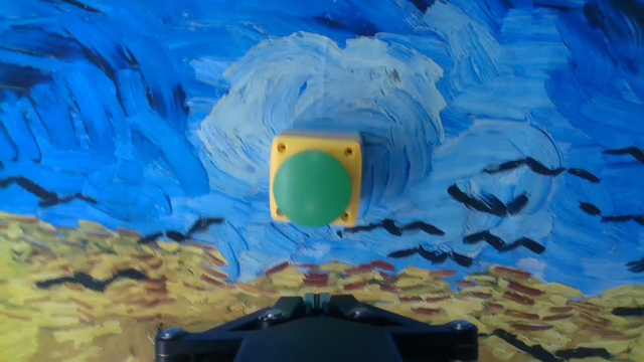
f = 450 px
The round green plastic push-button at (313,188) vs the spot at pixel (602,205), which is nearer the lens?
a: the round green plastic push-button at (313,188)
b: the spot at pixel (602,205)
a
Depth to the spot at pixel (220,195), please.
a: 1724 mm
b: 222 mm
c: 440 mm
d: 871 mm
c
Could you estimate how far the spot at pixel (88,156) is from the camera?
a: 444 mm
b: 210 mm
a
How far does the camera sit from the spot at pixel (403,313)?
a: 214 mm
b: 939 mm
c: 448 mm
c
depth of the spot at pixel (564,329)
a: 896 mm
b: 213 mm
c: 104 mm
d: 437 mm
d
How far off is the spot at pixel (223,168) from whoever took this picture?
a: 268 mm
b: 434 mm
b
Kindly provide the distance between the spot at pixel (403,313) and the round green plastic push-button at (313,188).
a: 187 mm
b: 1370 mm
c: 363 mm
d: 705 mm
a
